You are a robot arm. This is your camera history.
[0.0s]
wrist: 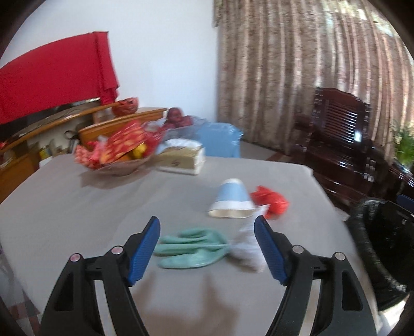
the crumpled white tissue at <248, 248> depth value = 19 centimeters
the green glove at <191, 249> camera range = 22 centimeters
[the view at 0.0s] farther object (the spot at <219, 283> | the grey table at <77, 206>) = The grey table at <77, 206>
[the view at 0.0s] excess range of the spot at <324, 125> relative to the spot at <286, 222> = 102 centimeters
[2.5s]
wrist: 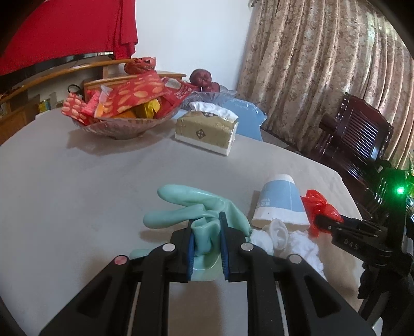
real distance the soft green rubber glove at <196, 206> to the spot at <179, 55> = 188 centimeters
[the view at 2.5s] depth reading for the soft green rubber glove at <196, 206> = 12 centimeters
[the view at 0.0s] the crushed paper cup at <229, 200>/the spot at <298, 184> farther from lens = The spot at <298, 184>
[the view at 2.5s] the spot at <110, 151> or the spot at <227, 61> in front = The spot at <110, 151>
